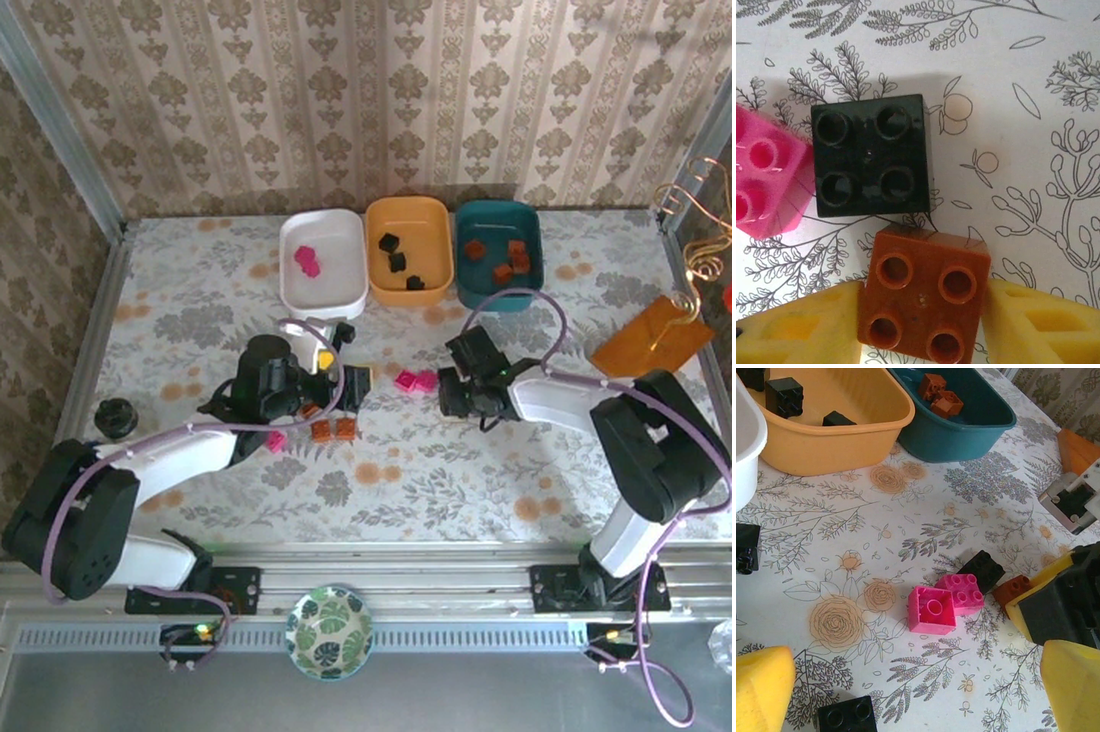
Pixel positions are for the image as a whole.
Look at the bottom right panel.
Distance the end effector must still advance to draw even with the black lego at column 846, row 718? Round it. Roughly 4 cm.
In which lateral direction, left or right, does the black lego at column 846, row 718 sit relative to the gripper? Left.
